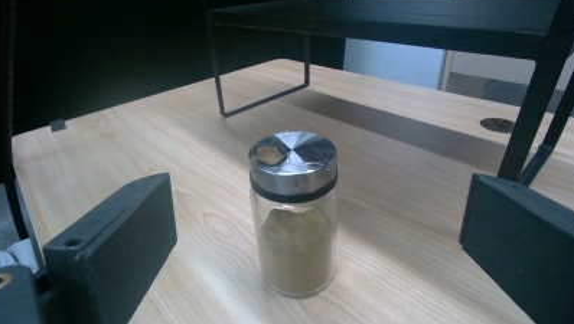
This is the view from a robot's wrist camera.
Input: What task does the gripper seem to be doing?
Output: Probably reaching to grasp the jar.
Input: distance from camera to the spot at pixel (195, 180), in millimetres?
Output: 448
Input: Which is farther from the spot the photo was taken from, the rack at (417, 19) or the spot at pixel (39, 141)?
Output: spot at pixel (39, 141)
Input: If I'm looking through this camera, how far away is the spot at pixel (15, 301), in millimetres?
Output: 49
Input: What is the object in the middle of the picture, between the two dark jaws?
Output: It is a clear glass shaker jar with a shiny metal lid, partly filled with a brownish powder.
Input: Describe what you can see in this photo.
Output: A glass jar of brownish powder with a metal lid stands on a light wood-grain table, with the dark jaws of a gripper on either side. Behind it is a black raised shelf on thin metal legs, which casts a shadow on the table. The background on the left is dark.
